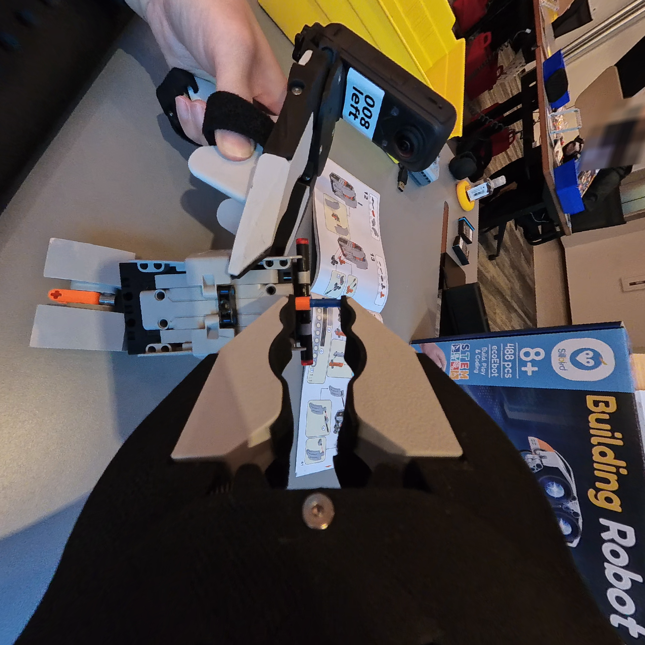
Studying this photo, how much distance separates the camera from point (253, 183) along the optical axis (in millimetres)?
138

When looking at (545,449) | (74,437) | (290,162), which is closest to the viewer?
(290,162)

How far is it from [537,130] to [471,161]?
2117mm

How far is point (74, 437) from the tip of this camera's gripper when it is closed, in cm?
17.0

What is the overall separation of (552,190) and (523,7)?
6.033 feet

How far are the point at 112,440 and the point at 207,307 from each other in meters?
0.112

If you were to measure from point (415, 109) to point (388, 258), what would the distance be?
24.0 centimetres

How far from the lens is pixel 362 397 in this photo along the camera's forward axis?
0.078m

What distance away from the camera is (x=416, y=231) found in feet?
1.554

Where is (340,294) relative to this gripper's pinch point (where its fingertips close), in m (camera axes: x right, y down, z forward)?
(0.022, -0.020, 0.163)

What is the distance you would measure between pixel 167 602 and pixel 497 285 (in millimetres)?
3612

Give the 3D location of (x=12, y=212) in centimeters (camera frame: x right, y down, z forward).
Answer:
(-18.0, -6.4, 15.7)

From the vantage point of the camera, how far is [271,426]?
70mm

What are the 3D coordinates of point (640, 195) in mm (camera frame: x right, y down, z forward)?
(5766, -2300, 4907)

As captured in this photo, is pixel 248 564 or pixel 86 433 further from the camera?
pixel 86 433

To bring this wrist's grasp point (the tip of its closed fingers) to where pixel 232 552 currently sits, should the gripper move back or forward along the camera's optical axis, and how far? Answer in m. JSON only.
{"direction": "back", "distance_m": 0.108}

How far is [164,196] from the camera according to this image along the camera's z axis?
0.212 meters

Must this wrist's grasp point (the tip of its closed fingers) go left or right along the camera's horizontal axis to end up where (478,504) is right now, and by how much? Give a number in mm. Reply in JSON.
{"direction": "right", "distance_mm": 33}

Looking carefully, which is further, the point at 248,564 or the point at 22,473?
the point at 22,473

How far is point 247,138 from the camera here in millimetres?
148

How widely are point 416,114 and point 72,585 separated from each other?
244 millimetres

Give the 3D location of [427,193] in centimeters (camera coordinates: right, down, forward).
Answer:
(20.2, -24.8, 52.0)

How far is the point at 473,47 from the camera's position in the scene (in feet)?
8.698

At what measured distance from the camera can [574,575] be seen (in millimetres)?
46

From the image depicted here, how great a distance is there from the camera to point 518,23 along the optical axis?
228.8 cm

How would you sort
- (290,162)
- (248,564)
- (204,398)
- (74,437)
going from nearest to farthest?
1. (248,564)
2. (204,398)
3. (290,162)
4. (74,437)

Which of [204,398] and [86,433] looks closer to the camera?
[204,398]
